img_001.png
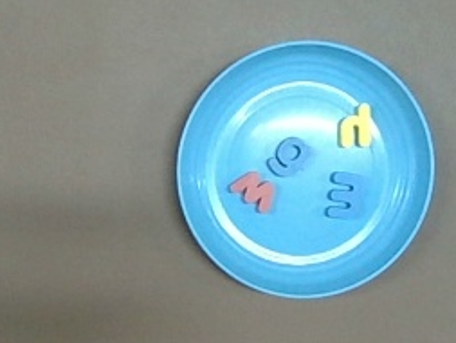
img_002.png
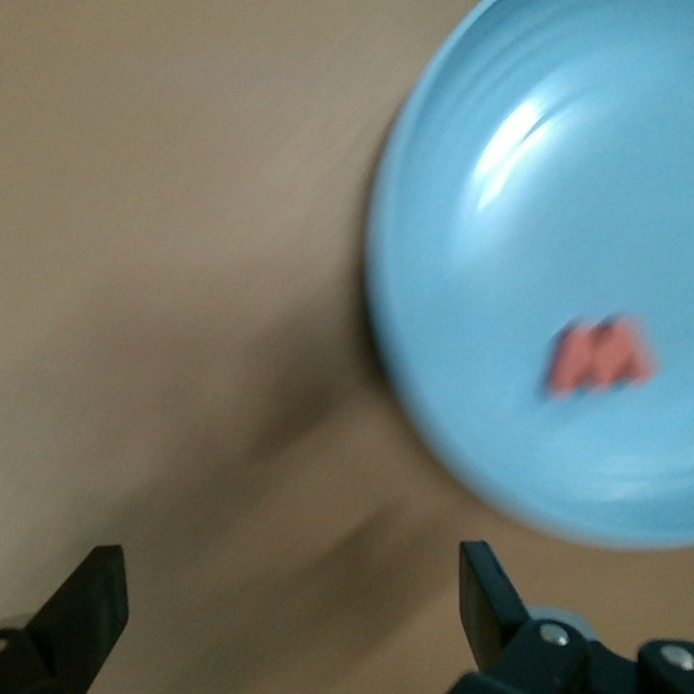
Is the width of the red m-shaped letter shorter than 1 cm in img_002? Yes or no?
no
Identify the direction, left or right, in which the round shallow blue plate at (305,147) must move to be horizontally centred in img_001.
left
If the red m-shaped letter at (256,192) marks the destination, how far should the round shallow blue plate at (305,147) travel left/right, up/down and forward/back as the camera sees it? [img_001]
3.8 cm to the left, 3.5 cm down, 0.5 cm forward
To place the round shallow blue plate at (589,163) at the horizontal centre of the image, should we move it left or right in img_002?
left
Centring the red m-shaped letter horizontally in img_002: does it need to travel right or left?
left
